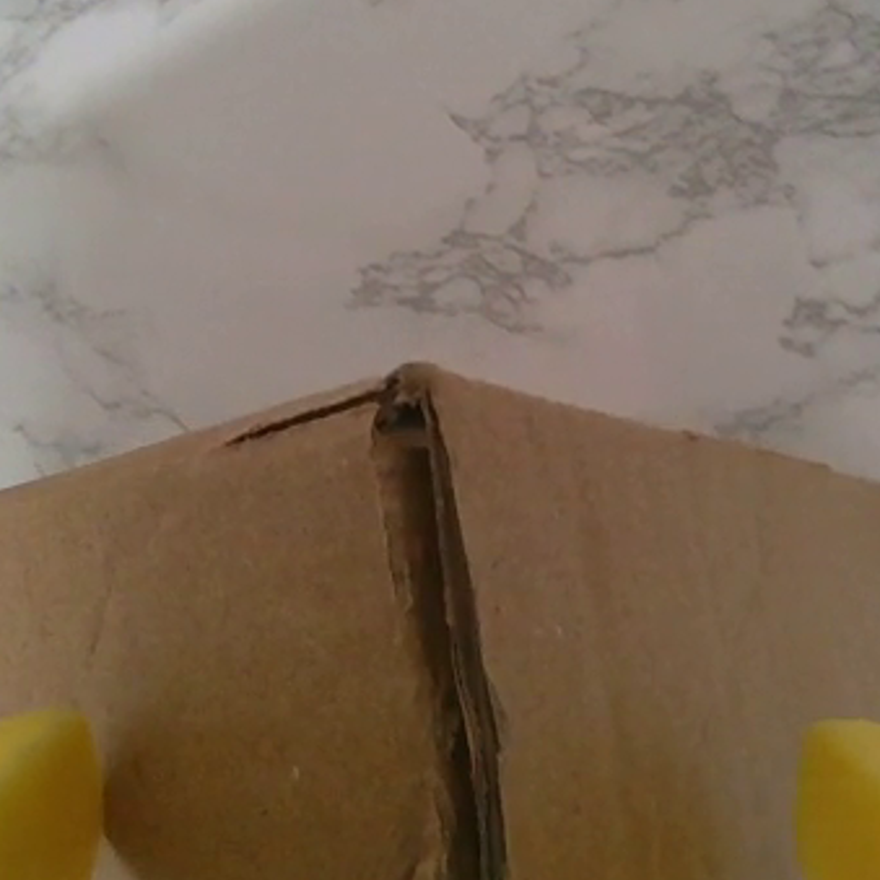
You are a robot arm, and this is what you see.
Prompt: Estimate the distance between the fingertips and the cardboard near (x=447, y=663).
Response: 22mm

